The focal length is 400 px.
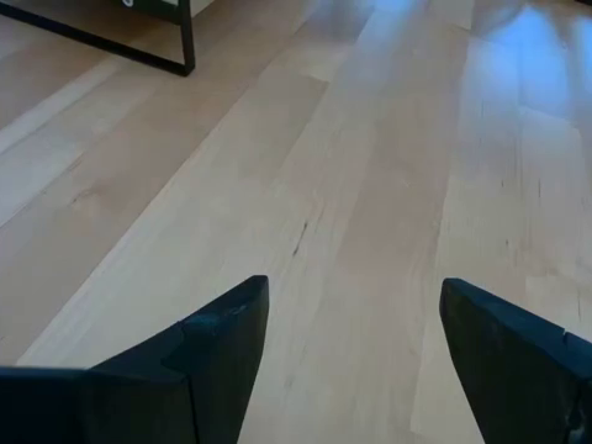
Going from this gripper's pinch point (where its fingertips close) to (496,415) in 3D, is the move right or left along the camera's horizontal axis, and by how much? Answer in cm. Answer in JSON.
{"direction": "right", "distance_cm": 2.5}

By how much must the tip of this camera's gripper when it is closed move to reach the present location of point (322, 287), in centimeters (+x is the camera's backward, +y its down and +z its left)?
(-7.1, 0.9, 0.2)

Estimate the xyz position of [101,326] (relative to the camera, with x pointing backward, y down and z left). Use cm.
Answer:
(-15.5, 4.0, 7.5)

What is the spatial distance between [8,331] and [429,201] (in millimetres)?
204

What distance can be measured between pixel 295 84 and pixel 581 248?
8.09 inches

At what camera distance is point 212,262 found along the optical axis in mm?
180

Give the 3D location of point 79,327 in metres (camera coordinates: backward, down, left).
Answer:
(-0.154, 0.040, 0.082)

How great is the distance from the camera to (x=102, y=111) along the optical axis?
233 mm

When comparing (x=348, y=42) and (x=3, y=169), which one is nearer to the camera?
(x=3, y=169)

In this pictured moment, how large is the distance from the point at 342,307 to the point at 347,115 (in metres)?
0.14

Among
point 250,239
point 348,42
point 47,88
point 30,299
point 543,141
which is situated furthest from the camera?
point 348,42

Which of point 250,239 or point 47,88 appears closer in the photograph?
point 250,239

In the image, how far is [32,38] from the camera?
0.27 meters

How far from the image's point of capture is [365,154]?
0.24 metres

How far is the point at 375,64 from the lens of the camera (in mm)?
313

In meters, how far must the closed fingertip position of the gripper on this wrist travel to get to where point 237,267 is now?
0.08

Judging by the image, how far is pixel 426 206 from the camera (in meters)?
0.22

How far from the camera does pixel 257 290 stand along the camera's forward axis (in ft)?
0.31

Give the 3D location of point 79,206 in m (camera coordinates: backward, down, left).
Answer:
(-0.189, -0.007, 0.101)

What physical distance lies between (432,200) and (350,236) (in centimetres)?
5.9

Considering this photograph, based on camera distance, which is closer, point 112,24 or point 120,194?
point 120,194

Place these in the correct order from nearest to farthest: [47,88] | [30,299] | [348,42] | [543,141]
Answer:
[30,299], [47,88], [543,141], [348,42]

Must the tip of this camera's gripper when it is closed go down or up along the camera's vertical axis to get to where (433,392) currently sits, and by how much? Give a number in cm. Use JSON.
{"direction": "down", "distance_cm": 4.8}

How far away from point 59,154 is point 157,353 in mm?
183

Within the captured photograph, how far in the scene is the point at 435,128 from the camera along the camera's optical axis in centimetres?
27.0

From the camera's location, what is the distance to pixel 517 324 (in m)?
0.07

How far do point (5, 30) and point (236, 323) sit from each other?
30.1 cm
